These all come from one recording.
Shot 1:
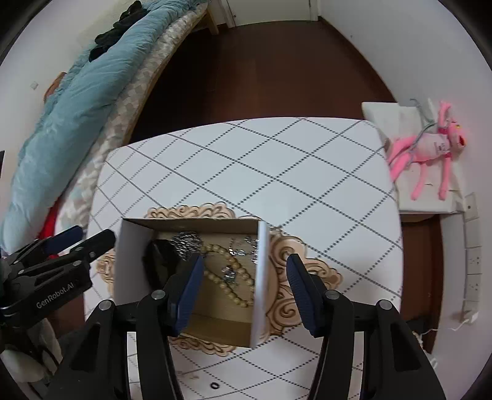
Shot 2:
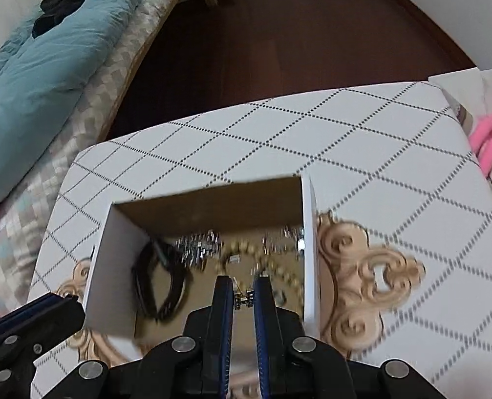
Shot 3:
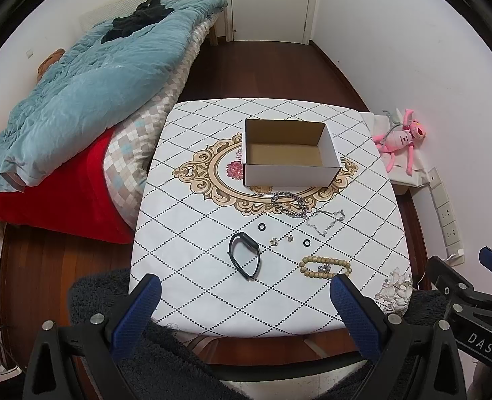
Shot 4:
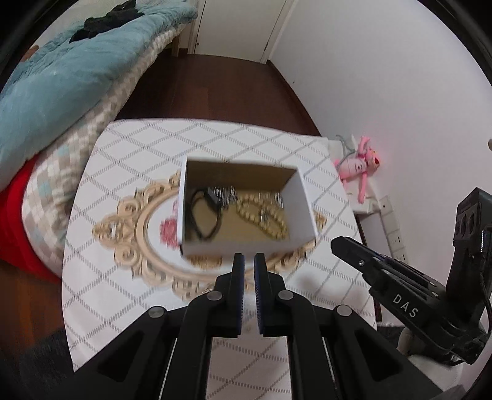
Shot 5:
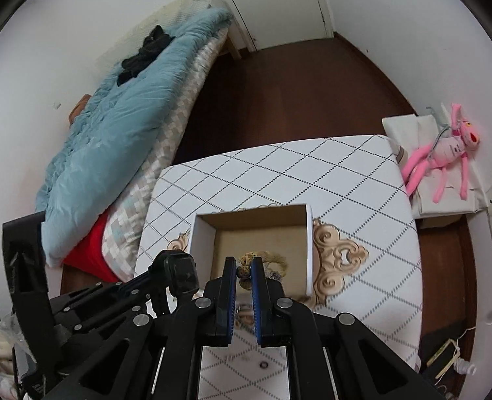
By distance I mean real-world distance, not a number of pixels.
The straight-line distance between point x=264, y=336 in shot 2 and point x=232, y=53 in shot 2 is 141.3 centimetres.
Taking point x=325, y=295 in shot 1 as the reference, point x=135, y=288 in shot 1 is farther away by 13.4 centimetres.
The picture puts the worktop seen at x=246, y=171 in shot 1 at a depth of 25.8 centimetres.
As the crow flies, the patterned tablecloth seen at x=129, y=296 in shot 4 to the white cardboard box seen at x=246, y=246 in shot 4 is 17.6 centimetres.
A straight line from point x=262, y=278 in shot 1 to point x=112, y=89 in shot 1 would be 57.3 centimetres long.
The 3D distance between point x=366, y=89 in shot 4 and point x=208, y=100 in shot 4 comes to 99.3 centimetres.
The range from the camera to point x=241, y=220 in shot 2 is 26.4 centimetres.
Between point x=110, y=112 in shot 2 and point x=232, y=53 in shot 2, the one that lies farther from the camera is point x=232, y=53 in shot 2.
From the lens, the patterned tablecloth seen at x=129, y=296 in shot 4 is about 20.0 centimetres away.
